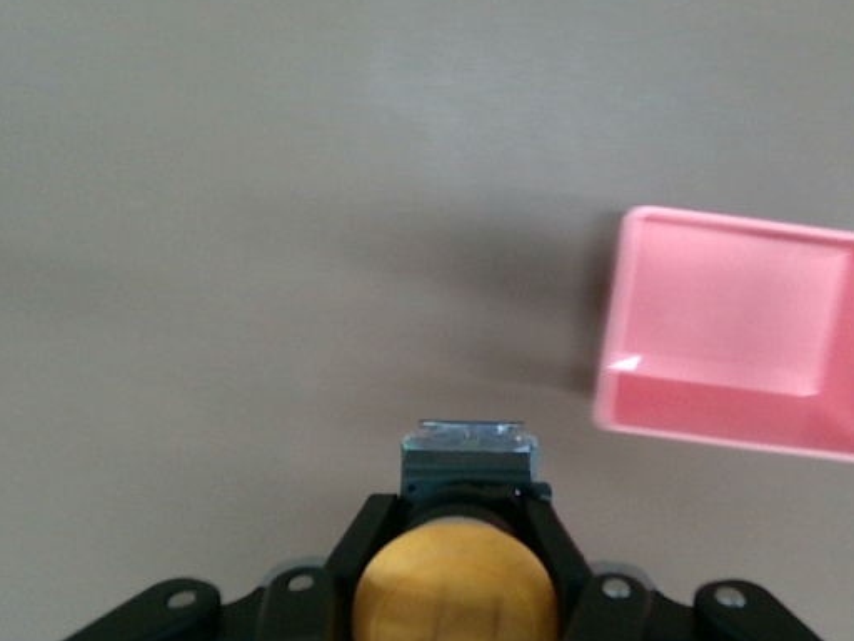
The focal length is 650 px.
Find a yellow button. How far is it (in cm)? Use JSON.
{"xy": [454, 613], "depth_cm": 11.9}
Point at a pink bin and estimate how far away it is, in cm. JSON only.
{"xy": [761, 334], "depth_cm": 37.2}
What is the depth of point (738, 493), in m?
0.391
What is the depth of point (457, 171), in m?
0.361
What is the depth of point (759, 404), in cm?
36.1
